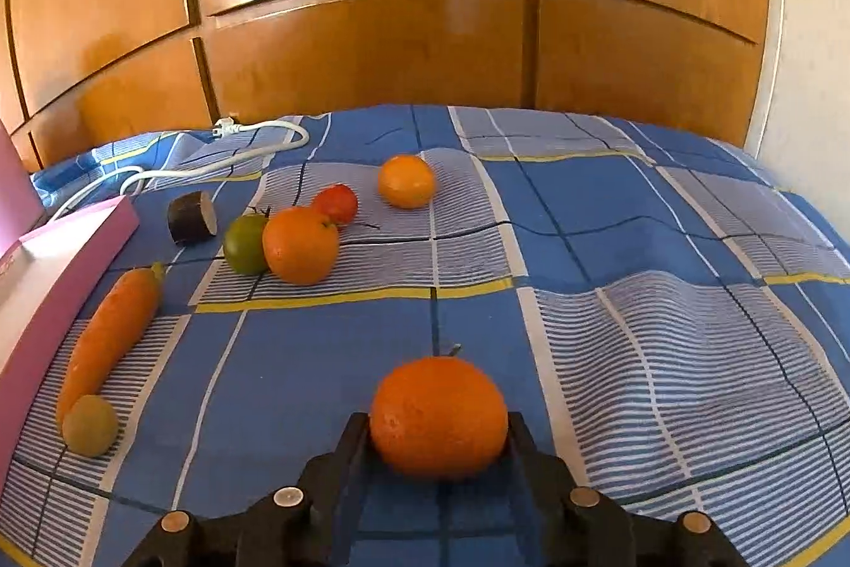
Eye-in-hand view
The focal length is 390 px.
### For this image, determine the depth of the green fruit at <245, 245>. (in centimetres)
18.1

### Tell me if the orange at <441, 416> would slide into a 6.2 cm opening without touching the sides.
Yes

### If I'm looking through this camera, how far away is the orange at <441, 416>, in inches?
3.7

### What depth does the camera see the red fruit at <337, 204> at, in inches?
8.3

